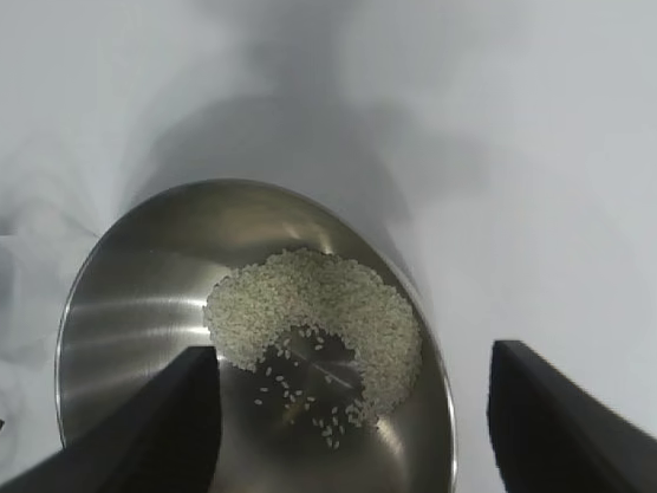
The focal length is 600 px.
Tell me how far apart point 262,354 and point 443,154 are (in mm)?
140

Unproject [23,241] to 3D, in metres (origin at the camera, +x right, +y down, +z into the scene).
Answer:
(-0.192, -0.003, 0.389)

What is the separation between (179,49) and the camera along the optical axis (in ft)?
1.159

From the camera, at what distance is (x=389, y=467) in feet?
0.958

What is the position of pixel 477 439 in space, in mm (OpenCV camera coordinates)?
(71, 91, 290)

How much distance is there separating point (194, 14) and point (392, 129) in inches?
5.48

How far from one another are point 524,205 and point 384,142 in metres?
0.076

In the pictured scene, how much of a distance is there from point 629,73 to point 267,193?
171mm

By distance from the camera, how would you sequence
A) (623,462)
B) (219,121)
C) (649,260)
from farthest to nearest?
1. (219,121)
2. (649,260)
3. (623,462)

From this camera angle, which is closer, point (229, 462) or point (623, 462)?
point (623, 462)

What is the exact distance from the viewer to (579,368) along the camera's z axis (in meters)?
0.275

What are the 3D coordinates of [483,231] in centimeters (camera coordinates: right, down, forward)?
(7.5, -0.7, 29.1)

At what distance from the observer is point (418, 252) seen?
302 mm

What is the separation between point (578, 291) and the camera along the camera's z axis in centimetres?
27.6

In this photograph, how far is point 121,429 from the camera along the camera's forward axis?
8.8cm

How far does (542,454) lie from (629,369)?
0.660 feet

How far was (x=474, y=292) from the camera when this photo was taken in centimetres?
29.2

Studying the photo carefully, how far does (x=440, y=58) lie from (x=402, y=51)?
0.020 m

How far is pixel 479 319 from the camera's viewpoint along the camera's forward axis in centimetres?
29.1

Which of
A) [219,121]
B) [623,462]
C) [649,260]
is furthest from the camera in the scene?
[219,121]

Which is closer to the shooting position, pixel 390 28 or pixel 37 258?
pixel 390 28

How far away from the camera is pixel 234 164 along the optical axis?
1.111ft
